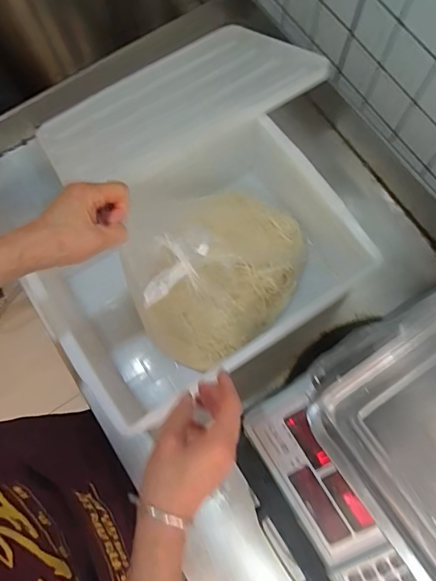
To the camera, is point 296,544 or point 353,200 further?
point 353,200

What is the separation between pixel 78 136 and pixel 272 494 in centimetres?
63.1

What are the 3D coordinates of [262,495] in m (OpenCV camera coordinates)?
(0.057, 0.264, 0.561)

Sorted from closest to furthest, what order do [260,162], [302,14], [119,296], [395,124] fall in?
[260,162], [119,296], [395,124], [302,14]

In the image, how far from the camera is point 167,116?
0.70 m

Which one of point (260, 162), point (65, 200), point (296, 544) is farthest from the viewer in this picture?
point (260, 162)

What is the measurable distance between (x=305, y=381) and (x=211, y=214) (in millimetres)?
280

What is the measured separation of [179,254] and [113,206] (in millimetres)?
105

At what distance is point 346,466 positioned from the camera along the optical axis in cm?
42.0

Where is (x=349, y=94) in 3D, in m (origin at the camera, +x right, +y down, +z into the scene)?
(0.286, -0.426, 0.951)

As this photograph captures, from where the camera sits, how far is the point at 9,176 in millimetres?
793

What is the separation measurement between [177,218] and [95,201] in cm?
21.6

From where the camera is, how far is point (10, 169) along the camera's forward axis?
0.79 meters

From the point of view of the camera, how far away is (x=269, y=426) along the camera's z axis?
506 mm

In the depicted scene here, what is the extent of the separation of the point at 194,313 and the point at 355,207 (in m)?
0.37

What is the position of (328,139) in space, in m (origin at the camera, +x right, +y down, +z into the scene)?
(0.191, -0.260, 0.754)

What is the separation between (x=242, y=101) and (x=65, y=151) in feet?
0.98

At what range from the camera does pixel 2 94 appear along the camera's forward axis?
3.314 ft

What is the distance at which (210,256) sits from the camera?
58.3cm

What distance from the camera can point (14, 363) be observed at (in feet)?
4.64

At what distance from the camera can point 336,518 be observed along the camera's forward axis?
485 mm

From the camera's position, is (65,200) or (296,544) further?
(296,544)

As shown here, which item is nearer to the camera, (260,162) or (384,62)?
(260,162)
